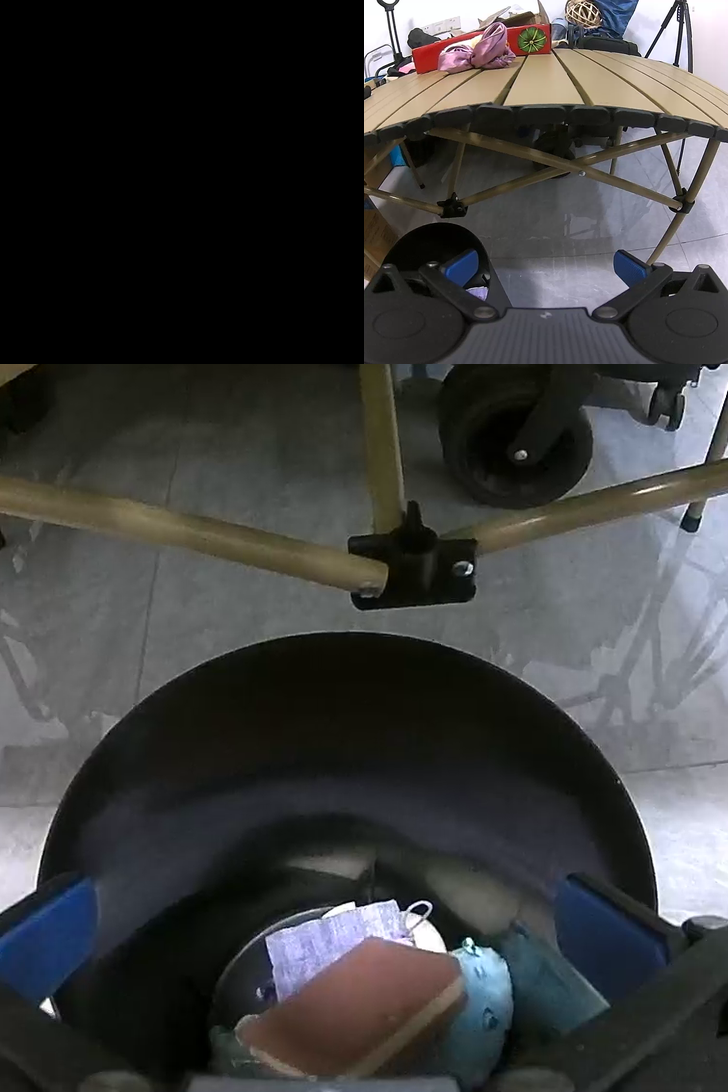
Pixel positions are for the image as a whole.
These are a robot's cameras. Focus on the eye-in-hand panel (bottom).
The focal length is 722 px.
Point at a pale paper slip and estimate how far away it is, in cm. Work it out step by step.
Location: (334, 945)
Edge pixels: (272, 969), (399, 911)
Size in pixels = sqrt((399 - 272)^2 + (969 - 911)^2) = 140 px
Real size ≈ 8.7 cm
Distance from the camera = focal length * real size / size in pixels = 722 * 8.7 / 140 = 44.9 cm
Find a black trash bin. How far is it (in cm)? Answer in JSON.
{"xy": [349, 734], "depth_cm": 33.3}
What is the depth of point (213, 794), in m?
0.331
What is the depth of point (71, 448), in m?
0.888
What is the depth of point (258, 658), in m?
0.291
